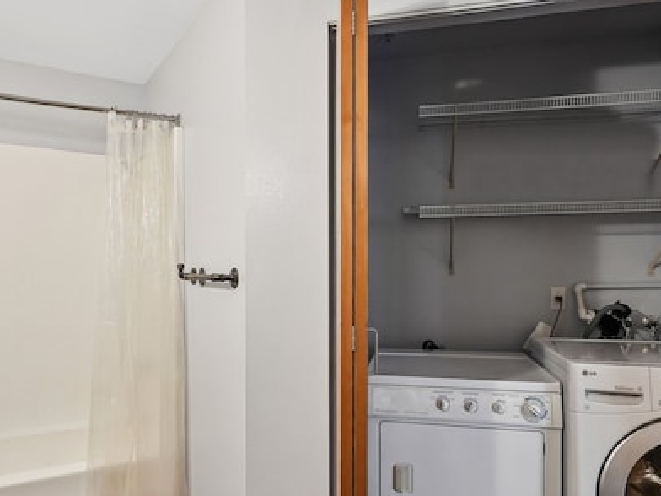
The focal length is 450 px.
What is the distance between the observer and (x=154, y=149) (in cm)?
205

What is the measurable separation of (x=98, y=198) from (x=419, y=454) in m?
2.12

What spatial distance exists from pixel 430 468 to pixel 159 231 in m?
1.52

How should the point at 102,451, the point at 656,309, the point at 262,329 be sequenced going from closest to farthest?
the point at 262,329 < the point at 102,451 < the point at 656,309

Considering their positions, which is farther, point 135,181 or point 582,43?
point 582,43

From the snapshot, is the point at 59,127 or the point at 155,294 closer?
the point at 155,294

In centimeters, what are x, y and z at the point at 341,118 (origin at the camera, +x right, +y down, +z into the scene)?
(2, -30, 109)

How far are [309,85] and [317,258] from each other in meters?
0.58

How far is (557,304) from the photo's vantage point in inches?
93.2

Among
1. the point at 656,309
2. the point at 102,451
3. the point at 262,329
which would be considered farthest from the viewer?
the point at 656,309

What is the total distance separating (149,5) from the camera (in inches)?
74.6

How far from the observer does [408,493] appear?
1.65 m

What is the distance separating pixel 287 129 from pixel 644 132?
186cm

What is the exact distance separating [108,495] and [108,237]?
1157 mm

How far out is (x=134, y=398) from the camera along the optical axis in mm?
1917

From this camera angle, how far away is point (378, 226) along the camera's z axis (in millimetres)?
2435

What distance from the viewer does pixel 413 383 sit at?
1691 millimetres

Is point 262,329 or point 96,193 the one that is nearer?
point 262,329

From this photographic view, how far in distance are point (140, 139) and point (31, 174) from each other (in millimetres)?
779

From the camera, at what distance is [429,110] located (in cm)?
210

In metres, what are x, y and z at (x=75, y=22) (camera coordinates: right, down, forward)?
(-1.15, -1.01, 1.98)

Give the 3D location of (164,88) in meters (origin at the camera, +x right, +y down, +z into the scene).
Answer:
(-0.88, -0.83, 2.34)

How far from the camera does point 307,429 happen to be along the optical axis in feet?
4.86
